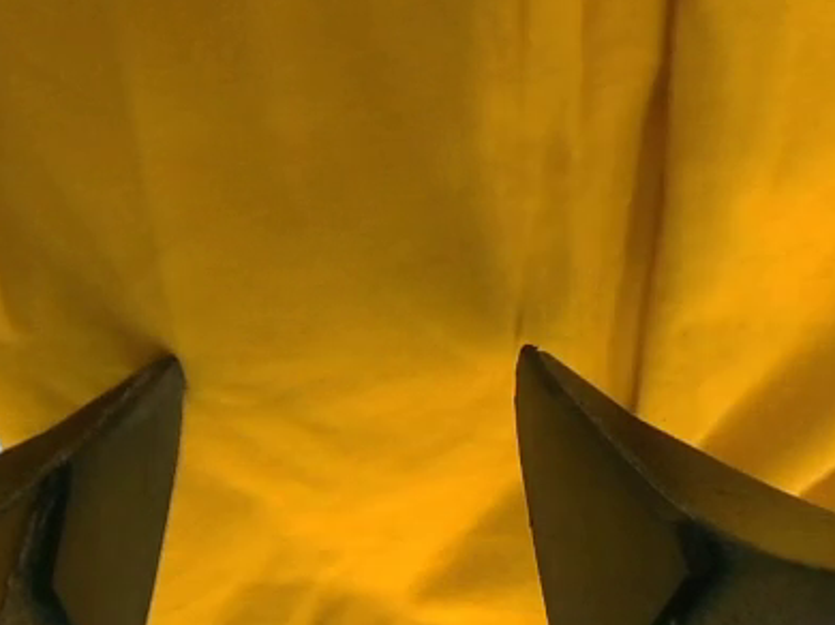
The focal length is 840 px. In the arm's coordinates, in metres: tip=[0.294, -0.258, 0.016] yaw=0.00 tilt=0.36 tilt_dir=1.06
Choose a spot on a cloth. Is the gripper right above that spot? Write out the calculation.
Cloth: pixel (332, 80)
Spot straight below the gripper: (341, 368)
Gap right in the image: about 0.000 m
Gap up in the image: about 0.053 m
Image right, in the arm's axes = (cos(yaw), sin(yaw)) = (cos(0.00), sin(0.00)) = (1.000, 0.000)
Image up, in the arm's axes = (-sin(yaw), cos(yaw)) = (0.000, 1.000)
Move = gap right * image right + gap up * image up = 0.000 * (1.000, 0.000) + 0.053 * (0.000, 1.000) = (0.000, 0.053) m
Target = tip + move = (0.294, -0.258) + (0.000, 0.053) = (0.294, -0.205) m
Length of the move = sqrt(0.000^2 + 0.053^2) = 0.053 m
Lined up (within 0.02 m)? 0.053 >= 0.02, so no
